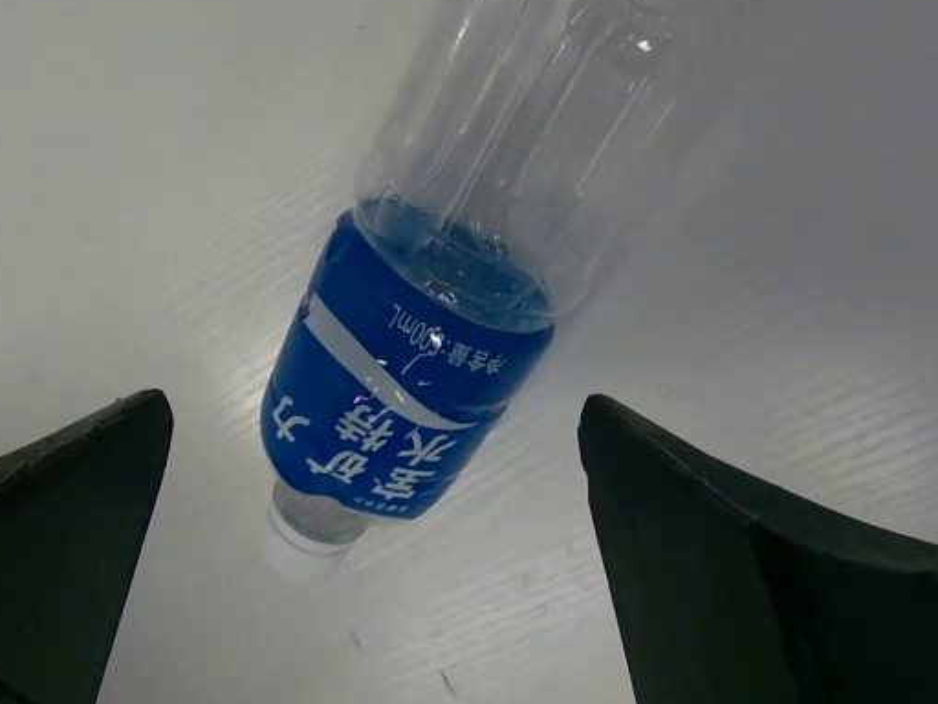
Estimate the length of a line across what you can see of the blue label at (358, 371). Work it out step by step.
True span ~ 5.7 cm
Opposite edges: (290, 333), (480, 440)
Span in the image = sqrt((480 - 290)**2 + (440 - 333)**2) = 218 px
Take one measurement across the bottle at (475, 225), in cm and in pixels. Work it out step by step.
True span ~ 7.8 cm
Opposite edges: (361, 172), (591, 279)
Span in the image = sqrt((591 - 361)**2 + (279 - 172)**2) = 254 px
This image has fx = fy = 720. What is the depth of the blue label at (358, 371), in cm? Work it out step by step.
Depth = focal length * true span / span in the image = 720 * 5.7 / 218 = 18.8 cm
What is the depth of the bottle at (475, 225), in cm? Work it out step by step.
Depth = focal length * true span / span in the image = 720 * 7.8 / 254 = 22.1 cm
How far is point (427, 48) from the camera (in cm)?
21.2
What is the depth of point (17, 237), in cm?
26.1
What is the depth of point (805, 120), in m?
0.194
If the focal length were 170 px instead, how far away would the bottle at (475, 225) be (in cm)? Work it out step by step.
Depth = focal length * true span / span in the image = 170 * 7.8 / 254 = 5.2 cm
